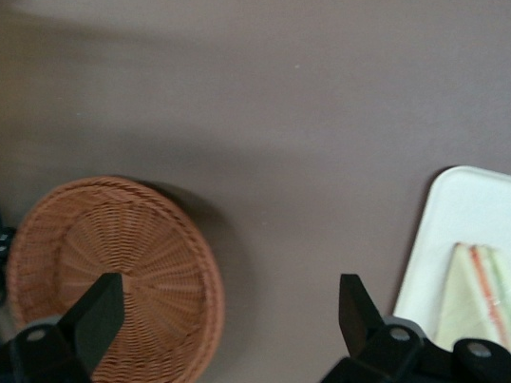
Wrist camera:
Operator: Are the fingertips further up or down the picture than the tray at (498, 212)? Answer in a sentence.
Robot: In the picture, the fingertips appear further down.
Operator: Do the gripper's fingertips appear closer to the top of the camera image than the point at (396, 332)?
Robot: Yes.
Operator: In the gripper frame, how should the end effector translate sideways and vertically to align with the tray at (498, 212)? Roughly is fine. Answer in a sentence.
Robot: To center the tray at (498, 212) on the tool axis, the gripper moves 11 inches to the right and 2 inches down.
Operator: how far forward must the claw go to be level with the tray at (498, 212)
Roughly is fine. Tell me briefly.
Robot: Around 10 inches to go.
